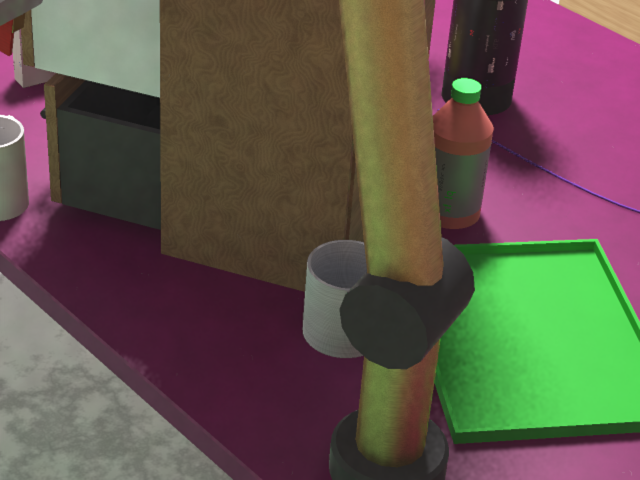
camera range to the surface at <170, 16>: 4.3 feet.
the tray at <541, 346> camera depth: 4.6 feet.
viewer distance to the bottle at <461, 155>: 4.9 feet.
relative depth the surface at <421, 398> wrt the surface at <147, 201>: -1.0 feet.
